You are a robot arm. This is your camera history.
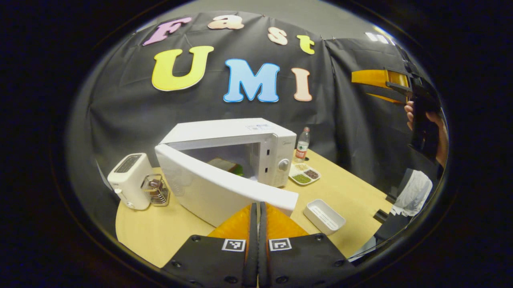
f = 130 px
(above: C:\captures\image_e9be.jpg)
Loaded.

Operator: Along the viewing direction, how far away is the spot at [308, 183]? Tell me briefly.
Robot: The depth is 546 millimeters.
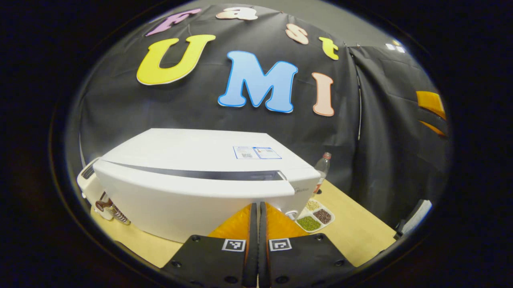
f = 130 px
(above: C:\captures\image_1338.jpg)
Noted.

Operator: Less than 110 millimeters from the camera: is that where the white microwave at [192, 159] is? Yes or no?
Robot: No.
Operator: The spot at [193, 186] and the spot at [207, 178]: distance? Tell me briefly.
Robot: It comes to 45 millimeters.
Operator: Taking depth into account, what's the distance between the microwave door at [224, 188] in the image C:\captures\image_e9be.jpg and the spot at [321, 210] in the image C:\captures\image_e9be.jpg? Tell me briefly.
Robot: I get 417 millimeters.
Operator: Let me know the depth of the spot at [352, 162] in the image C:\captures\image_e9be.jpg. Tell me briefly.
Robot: Looks like 858 millimeters.
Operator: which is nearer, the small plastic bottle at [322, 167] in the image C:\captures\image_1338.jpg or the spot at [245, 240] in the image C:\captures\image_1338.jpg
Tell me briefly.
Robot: The spot at [245, 240] in the image C:\captures\image_1338.jpg is in front.
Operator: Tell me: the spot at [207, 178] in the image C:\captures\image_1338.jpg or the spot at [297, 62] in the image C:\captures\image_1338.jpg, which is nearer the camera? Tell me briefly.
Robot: Closer: the spot at [207, 178] in the image C:\captures\image_1338.jpg
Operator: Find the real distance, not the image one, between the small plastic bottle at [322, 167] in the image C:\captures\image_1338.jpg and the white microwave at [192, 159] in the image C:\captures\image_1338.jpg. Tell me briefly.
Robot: Just about 460 millimeters.
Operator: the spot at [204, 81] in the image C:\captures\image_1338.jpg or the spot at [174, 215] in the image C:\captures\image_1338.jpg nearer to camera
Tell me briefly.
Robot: It looks like the spot at [174, 215] in the image C:\captures\image_1338.jpg is nearer.
